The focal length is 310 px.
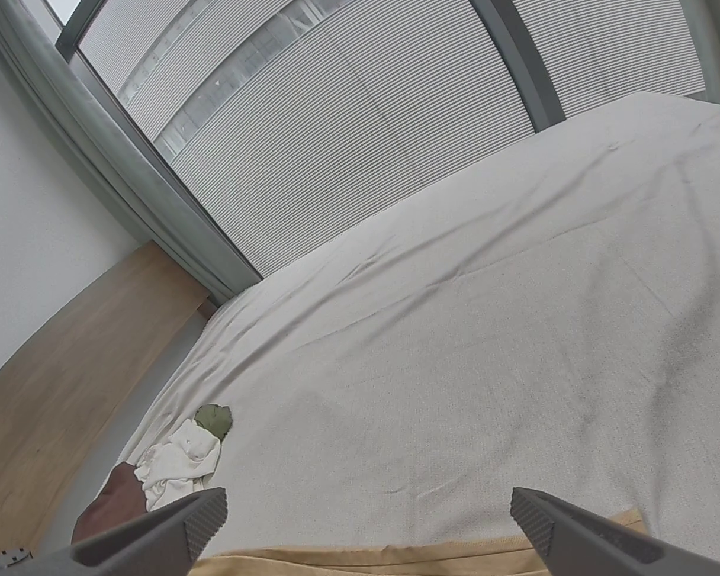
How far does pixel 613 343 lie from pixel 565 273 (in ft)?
0.42

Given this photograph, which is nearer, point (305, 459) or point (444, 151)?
point (305, 459)

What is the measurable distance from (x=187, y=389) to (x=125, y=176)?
0.97m

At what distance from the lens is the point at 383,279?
594mm

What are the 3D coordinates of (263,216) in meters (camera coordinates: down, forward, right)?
(-0.318, 1.317, -0.420)

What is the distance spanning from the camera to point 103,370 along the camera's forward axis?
860 millimetres

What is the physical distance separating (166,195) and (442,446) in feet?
4.54

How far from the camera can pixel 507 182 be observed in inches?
25.48

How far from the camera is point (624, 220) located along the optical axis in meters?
0.33

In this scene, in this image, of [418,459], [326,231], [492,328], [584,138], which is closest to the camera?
[418,459]

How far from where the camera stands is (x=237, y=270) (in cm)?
135.7

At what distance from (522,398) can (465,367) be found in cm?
7.7

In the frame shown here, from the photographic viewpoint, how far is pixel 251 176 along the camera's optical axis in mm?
1233

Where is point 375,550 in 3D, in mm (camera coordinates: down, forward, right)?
(208, 191, 12)

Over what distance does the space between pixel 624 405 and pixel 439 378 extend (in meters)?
0.18

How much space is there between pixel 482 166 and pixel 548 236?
547 millimetres

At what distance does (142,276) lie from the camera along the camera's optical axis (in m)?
1.17

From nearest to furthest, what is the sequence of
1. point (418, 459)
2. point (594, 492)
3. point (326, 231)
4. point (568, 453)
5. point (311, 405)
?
point (594, 492)
point (568, 453)
point (418, 459)
point (311, 405)
point (326, 231)

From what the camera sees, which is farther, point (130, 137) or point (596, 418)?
point (130, 137)

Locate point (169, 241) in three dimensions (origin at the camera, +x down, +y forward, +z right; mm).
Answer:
(-229, 1261, -851)

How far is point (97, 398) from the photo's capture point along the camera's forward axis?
2.613 feet

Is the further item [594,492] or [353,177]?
[353,177]

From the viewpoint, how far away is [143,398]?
0.95 meters
